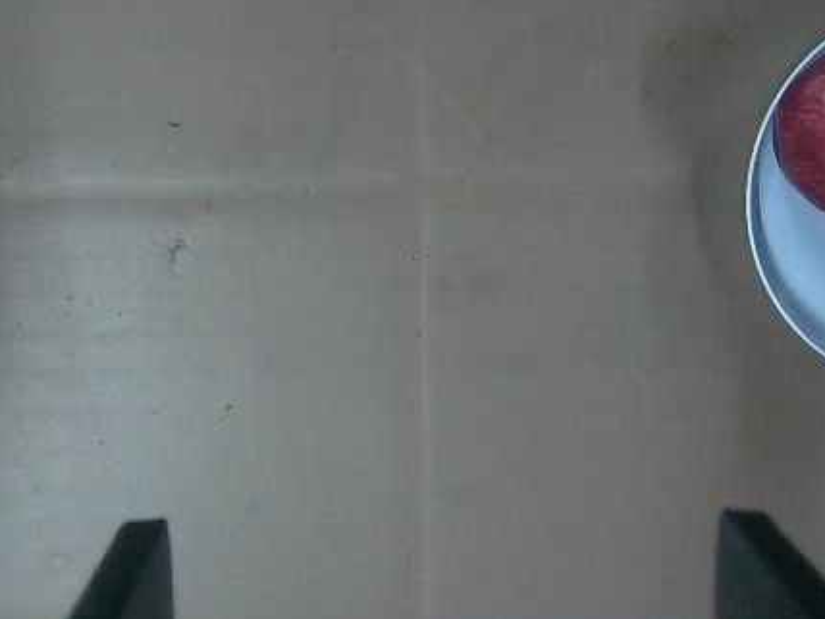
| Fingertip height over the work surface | 280 millimetres |
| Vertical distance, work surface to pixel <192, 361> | 0 millimetres |
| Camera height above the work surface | 434 millimetres |
